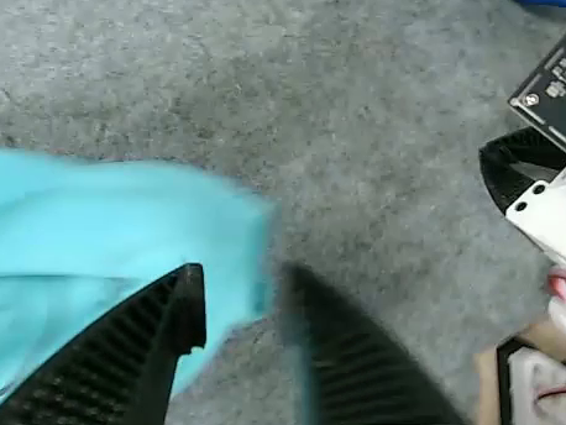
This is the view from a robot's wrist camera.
> Distance between pixel x=274, y=0 and pixel x=257, y=63 please
In cm, please. Number only.
4.1
> Tell me if pixel x=15, y=82 is beyond 70 centimetres from the camera. Reply YES or NO.
NO.
> Depth reading at pixel x=11, y=37? In cm, please. Number only.
32.4
> how far is pixel x=12, y=62 from pixel x=47, y=134 in real life
In cm, please. Number only.
5.0
> How much distance separates the camera from pixel x=12, y=62? In cm, please. Number only.
32.2
> what depth is pixel x=47, y=134 at
In cm, please. Number only.
31.8
> In this photo, does pixel x=274, y=0 lie less than 70 centimetres from the point the shot was taken from? Reply YES or NO.
YES.
